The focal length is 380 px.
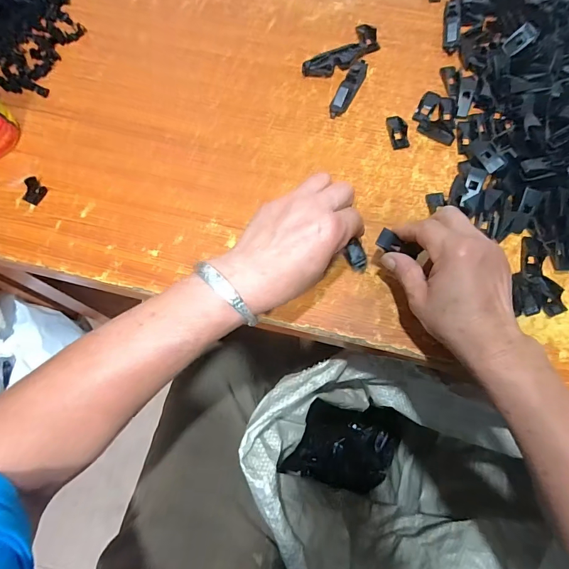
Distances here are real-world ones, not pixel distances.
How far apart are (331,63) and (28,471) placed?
482 mm

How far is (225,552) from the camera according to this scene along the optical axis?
1.240ft

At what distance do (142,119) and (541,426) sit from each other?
19.17 inches

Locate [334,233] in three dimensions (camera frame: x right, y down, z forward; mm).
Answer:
(39, -38, 291)

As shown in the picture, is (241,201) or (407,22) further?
(407,22)

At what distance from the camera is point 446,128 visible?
1.382ft

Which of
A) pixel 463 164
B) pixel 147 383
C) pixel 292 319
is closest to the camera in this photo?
pixel 147 383

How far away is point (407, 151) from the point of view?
1.374 feet

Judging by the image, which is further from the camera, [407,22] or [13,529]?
[407,22]

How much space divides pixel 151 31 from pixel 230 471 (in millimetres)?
543

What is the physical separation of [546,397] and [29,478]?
344mm

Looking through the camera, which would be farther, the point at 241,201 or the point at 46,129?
the point at 46,129

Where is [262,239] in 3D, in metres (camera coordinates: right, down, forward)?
(-0.016, -0.033, 0.293)

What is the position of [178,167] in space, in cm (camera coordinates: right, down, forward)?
(-11.4, -12.5, 42.7)

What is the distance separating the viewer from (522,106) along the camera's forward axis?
0.41 m

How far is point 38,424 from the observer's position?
248mm

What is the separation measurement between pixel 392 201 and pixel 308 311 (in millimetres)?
147

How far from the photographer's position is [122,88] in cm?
47.3

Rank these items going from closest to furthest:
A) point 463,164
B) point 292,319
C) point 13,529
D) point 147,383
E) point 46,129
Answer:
point 13,529, point 147,383, point 292,319, point 463,164, point 46,129

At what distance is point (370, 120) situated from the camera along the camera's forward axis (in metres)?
0.44

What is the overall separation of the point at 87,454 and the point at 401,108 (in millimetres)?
452

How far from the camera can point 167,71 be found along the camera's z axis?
478 mm

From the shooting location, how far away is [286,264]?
286mm
